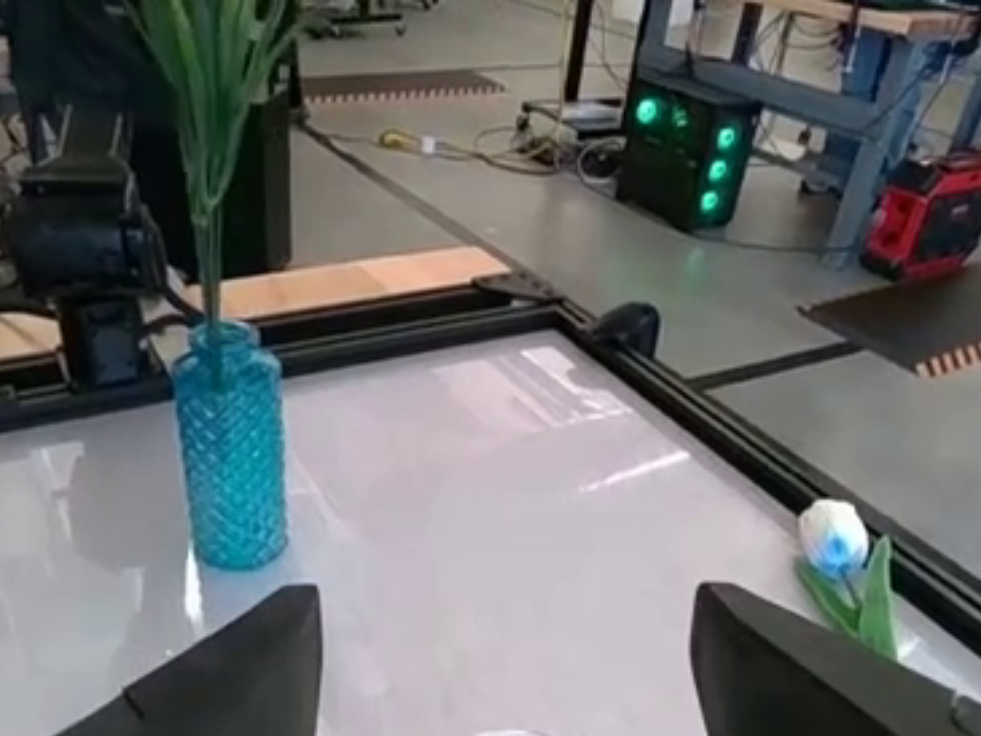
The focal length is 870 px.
[request] If a vertical line is drawn on the image halfway between the blue vase and the green leaf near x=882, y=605, is the green leaf to its right or left? Format: JSON
[reply] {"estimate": "right"}
[request] Which would be the incorrect pick if the instruction was 'take the one on the right in this view', the green leaf or the blue vase? Format: JSON
[reply] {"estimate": "the blue vase"}
[request] Calling sorted(objects, key=lambda o: o.y) on pixel coordinates with y pointing down, which is last, the blue vase or the green leaf? Format: JSON
[reply] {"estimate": "the green leaf"}
